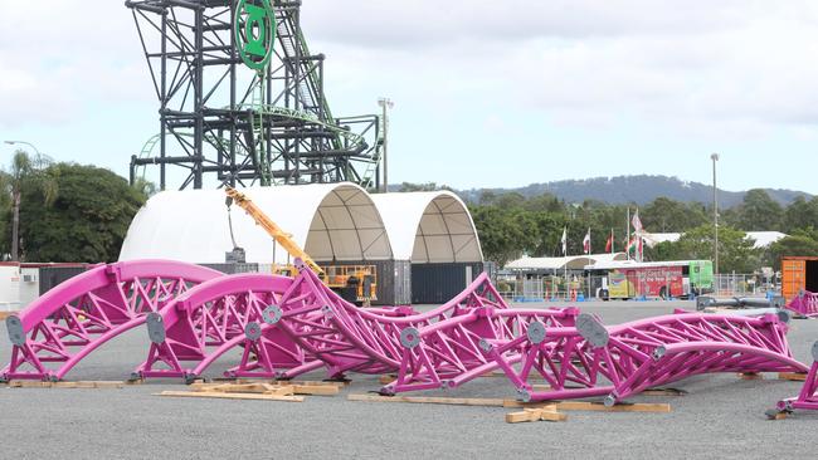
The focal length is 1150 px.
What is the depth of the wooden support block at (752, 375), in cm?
1817.2
